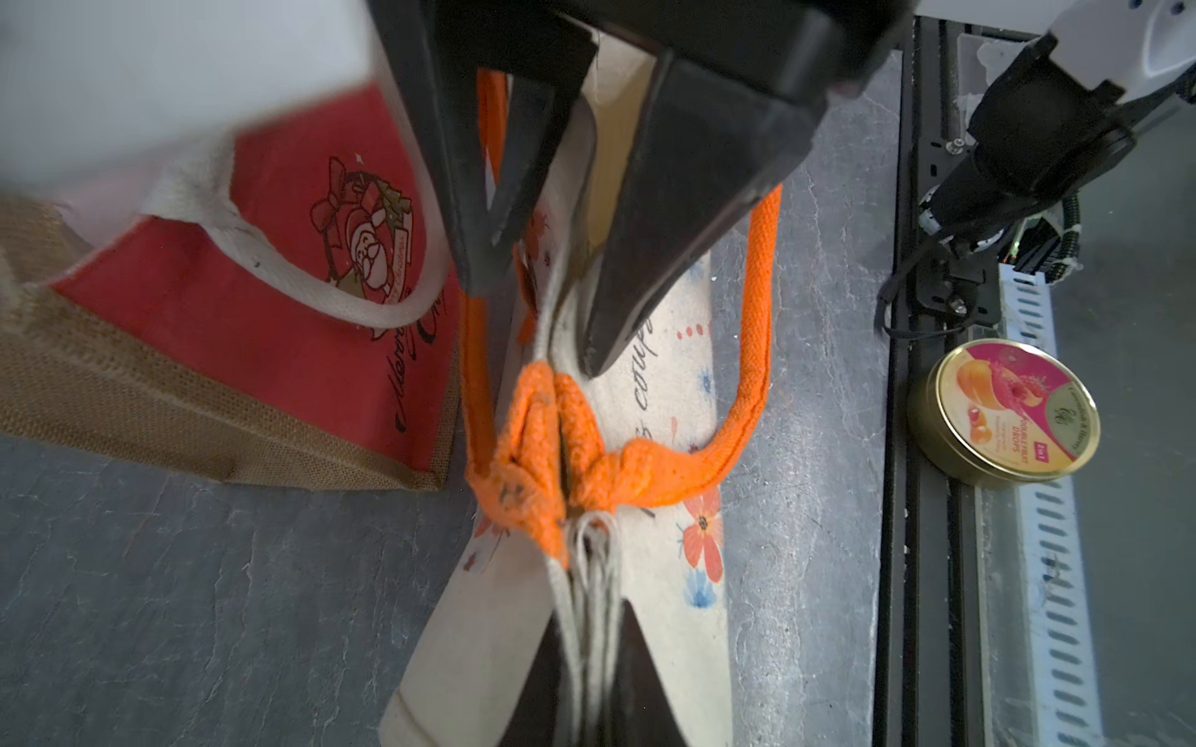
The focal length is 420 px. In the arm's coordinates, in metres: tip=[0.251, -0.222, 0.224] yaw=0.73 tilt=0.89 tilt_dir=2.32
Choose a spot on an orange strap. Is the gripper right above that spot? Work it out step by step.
Orange strap: at (641, 480)
Going straight down, the gripper lands at: (594, 613)
Error right in the image ≈ 0.011 m
Error up in the image ≈ 0.026 m
Image right, in the arm's axes = (cos(yaw), sin(yaw)) = (cos(0.73), sin(0.73)) = (0.745, 0.667)
Image up, in the arm's axes = (-sin(yaw), cos(yaw)) = (-0.667, 0.745)
Move = error right × image right + error up × image up = 0.011 × (0.745, 0.667) + 0.026 × (-0.667, 0.745) = (-0.009, 0.027) m
New position = tip + move = (0.251, -0.222) + (-0.009, 0.027) = (0.242, -0.195) m
Length of the move = √((-0.009)² + 0.027²) = 0.028 m
Lined up (within 0.02 m)? 0.028 ≥ 0.02, so no
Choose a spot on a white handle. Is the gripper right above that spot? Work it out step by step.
White handle: at (189, 195)
Going straight down, the gripper lands at: (594, 613)
Error right in the image ≈ -0.122 m
Error up in the image ≈ 0.105 m
Image right, in the arm's axes = (cos(yaw), sin(yaw)) = (cos(0.73), sin(0.73)) = (0.745, 0.667)
Image up, in the arm's axes = (-sin(yaw), cos(yaw)) = (-0.667, 0.745)
Move = error right × image right + error up × image up = -0.122 × (0.745, 0.667) + 0.105 × (-0.667, 0.745) = (-0.161, -0.003) m
New position = tip + move = (0.251, -0.222) + (-0.161, -0.003) = (0.090, -0.225) m
Length of the move = √((-0.161)² + (-0.003)²) = 0.161 m
Lined up (within 0.02 m)? 0.161 ≥ 0.02, so no
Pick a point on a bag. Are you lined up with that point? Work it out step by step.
Bag: at (168, 364)
Going straight down, the gripper lands at: (594, 613)
Error right in the image ≈ -0.142 m
Error up in the image ≈ 0.068 m
Image right, in the arm's axes = (cos(yaw), sin(yaw)) = (cos(0.73), sin(0.73)) = (0.745, 0.667)
Image up, in the arm's axes = (-sin(yaw), cos(yaw)) = (-0.667, 0.745)
Move = error right × image right + error up × image up = -0.142 × (0.745, 0.667) + 0.068 × (-0.667, 0.745) = (-0.151, -0.044) m
New position = tip + move = (0.251, -0.222) + (-0.151, -0.044) = (0.100, -0.266) m
Length of the move = √((-0.151)² + (-0.044)²) = 0.157 m
Lined up (within 0.02 m)? 0.157 ≥ 0.02, so no
